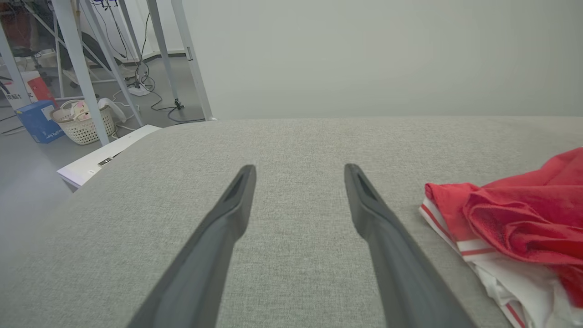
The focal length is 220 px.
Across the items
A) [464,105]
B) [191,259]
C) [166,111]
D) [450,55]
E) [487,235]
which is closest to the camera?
[191,259]

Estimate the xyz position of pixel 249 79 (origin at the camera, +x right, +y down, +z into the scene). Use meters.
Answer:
(-0.108, -0.205, 0.584)

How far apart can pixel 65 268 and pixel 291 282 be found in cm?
20.1

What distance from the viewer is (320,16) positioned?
479 mm

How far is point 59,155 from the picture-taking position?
96.4cm

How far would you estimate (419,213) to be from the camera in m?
0.205

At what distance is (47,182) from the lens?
82.1 centimetres

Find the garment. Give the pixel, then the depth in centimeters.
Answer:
(514, 228), 14.5 centimeters

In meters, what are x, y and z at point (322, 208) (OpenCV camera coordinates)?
(0.032, 0.051, 0.217)

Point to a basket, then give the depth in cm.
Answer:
(84, 122), 96.8 cm

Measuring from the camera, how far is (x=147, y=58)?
7.235 ft

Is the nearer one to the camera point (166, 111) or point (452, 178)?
point (452, 178)

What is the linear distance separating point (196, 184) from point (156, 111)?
125.2cm

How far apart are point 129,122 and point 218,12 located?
3.120 feet

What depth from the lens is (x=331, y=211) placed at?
0.705 feet

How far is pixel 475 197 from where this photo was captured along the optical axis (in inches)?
6.43

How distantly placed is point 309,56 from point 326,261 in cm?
48.3

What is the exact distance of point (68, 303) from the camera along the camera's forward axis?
161mm
